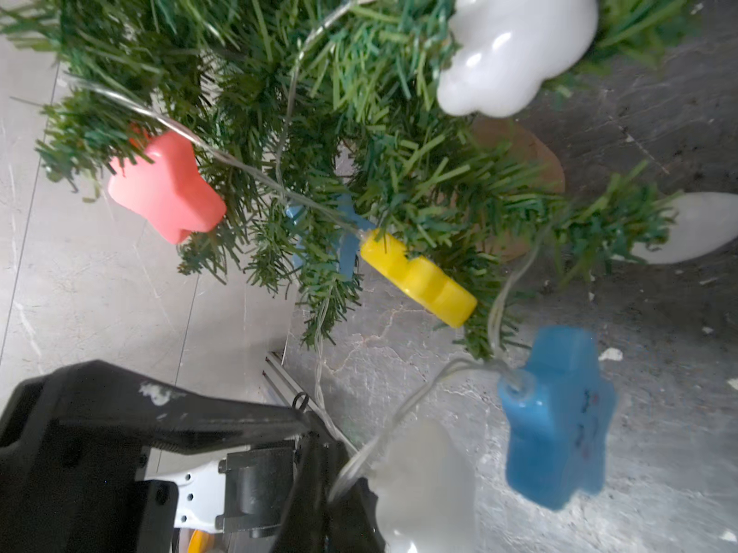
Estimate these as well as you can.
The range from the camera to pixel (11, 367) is 407 millimetres.
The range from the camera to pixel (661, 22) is 102 millimetres.
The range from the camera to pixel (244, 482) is 320 millimetres.
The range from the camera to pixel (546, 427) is 116 millimetres.
